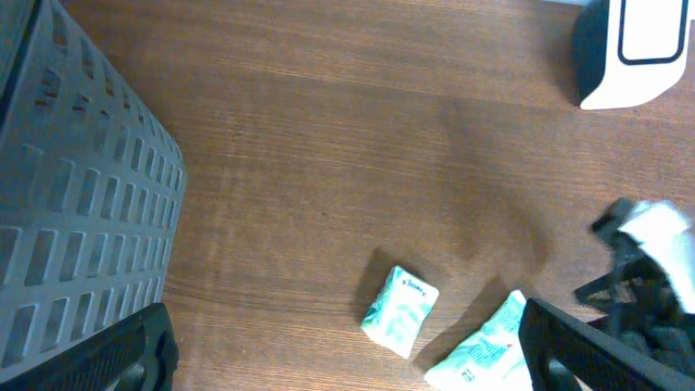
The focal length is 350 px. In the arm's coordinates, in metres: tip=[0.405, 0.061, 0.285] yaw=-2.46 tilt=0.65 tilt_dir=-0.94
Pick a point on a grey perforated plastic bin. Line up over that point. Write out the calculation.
Grey perforated plastic bin: pixel (92, 172)
Going straight down, the gripper lands at: (336, 278)
Offset right in the image ≈ -0.151 m
Offset up in the image ≈ 0.067 m
Image right, in the arm's axes = (cos(yaw), sin(yaw)) = (cos(-2.46), sin(-2.46)) = (-0.777, -0.630)
Image up, in the arm's axes = (-sin(yaw), cos(yaw)) = (0.630, -0.777)
Move = offset right × image right + offset up × image up = -0.151 × (-0.777, -0.630) + 0.067 × (0.630, -0.777) = (0.160, 0.043) m
Goal = tip + move = (0.405, 0.061) + (0.160, 0.043) = (0.565, 0.104) m
Length of the move = √(0.160² + 0.043²) = 0.166 m
Lined up to begin with (within 0.02 m)? 0.166 ≥ 0.02, so no
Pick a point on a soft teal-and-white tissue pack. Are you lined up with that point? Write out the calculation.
Soft teal-and-white tissue pack: pixel (404, 303)
Going straight down, the gripper lands at: (336, 278)
Offset right in the image ≈ 0.069 m
Offset up in the image ≈ -0.023 m
Image right, in the arm's axes = (cos(yaw), sin(yaw)) = (cos(-2.46), sin(-2.46)) = (-0.777, -0.630)
Image up, in the arm's axes = (-sin(yaw), cos(yaw)) = (0.630, -0.777)
Move = offset right × image right + offset up × image up = 0.069 × (-0.777, -0.630) + (-0.023) × (0.630, -0.777) = (-0.068, -0.026) m
Goal = tip + move = (0.405, 0.061) + (-0.068, -0.026) = (0.337, 0.035) m
Length of the move = √((-0.068)² + (-0.026)²) = 0.073 m
Lined up (within 0.02 m)? 0.073 ≥ 0.02, so no
